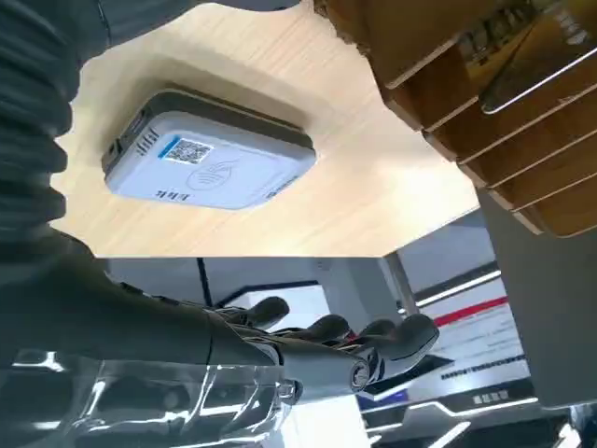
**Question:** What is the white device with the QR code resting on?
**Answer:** a light wooden surface

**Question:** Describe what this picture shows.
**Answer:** A black robotic hand is beside a light wooden tabletop that holds a small white device and a brown ridged object, with a bright room in the background.

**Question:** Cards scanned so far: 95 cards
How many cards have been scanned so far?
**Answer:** 95 cards

**Question:** Is pixel (121, 77) located more distant from the camera compared to the sensor @ (208, 161)? Return a boolean.
**Answer:** false

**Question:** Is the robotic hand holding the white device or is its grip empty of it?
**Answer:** The hand is not holding the white device.

**Question:** From the camera, how far is the point @ (595, 140)? No need to be exact. Reply in plain English.
**Answer:** Estimated at 17 cm.

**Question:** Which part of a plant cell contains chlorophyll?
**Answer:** the chloroplast

**Question:** between the point @ (566, 43) and pixel (284, 232) which is further from camera
Reply in plain English.
**Answer:** Pixel (284, 232) is the more distant one.

